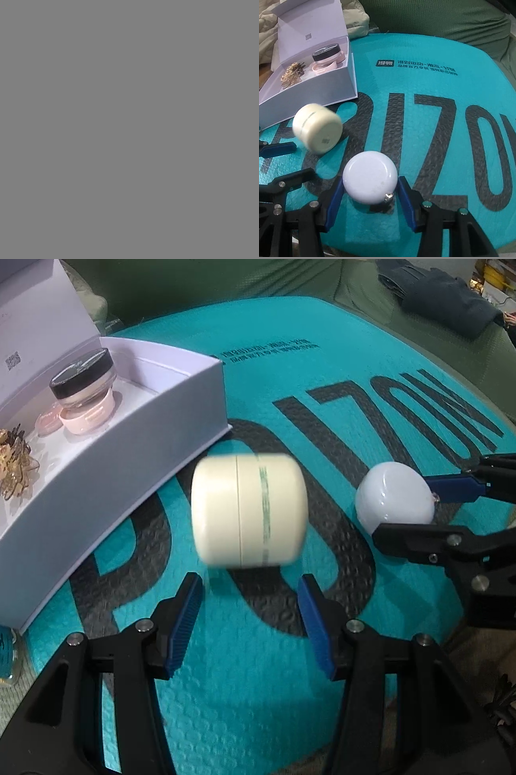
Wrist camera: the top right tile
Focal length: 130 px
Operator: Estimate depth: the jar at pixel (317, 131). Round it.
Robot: 0.13 meters
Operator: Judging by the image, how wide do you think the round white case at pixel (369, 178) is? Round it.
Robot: 0.05 meters
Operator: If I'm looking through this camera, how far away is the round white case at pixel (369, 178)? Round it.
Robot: 0.11 meters
